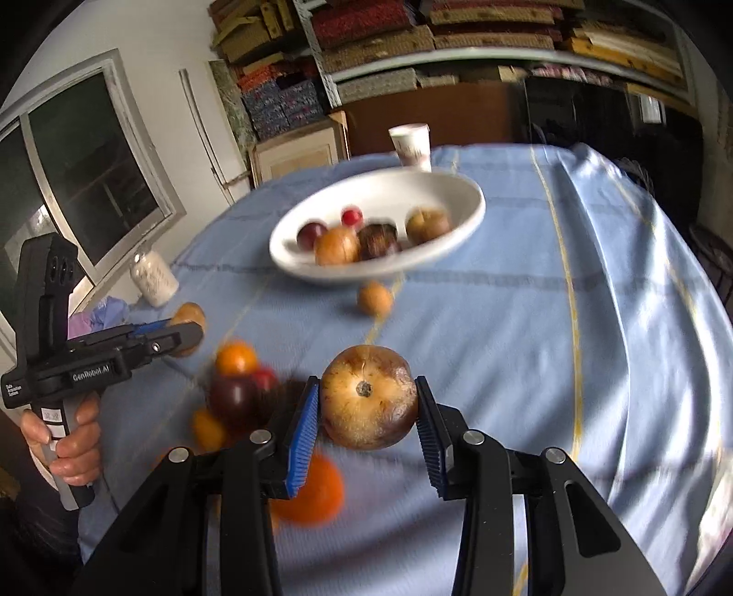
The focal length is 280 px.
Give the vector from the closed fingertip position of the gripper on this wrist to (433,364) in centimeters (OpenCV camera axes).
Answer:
(4.4, -0.1, 6.1)

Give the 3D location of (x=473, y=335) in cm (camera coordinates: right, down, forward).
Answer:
(7.7, 1.7, 19.8)

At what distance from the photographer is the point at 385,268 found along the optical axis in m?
0.23

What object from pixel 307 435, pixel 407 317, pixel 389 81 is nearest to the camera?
pixel 307 435

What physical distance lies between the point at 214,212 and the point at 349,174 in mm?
1191

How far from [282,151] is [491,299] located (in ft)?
5.01

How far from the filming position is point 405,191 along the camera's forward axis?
0.38m

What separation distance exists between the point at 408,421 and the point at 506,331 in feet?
0.41

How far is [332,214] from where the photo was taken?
1.280ft

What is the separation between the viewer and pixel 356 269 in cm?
22.8

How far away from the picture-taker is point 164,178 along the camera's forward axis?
1054 mm

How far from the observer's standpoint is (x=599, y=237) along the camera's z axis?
22.6cm

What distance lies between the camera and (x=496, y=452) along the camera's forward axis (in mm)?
66

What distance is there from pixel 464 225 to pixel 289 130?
156.9cm

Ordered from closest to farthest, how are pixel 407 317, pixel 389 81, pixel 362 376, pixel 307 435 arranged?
pixel 307 435 → pixel 362 376 → pixel 407 317 → pixel 389 81

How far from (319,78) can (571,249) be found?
1.53 m

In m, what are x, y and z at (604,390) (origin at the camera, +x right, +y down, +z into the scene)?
(0.148, 0.049, 0.126)

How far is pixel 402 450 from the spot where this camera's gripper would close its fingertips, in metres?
0.05

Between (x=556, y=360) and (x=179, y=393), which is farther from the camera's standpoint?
(x=179, y=393)

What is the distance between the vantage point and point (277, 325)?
0.26m

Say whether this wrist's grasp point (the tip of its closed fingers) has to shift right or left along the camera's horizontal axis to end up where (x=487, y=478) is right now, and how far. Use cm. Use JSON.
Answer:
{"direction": "right", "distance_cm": 2.8}

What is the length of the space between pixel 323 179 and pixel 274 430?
1.997 feet

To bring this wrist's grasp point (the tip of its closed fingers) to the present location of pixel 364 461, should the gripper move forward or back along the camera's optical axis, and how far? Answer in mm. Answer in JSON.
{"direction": "forward", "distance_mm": 24}

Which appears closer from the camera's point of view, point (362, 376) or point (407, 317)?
point (362, 376)

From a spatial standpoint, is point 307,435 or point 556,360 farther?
point 556,360

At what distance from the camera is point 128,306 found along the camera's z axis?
0.60 m

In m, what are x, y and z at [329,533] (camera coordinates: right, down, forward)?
(-0.022, 0.124, 0.122)
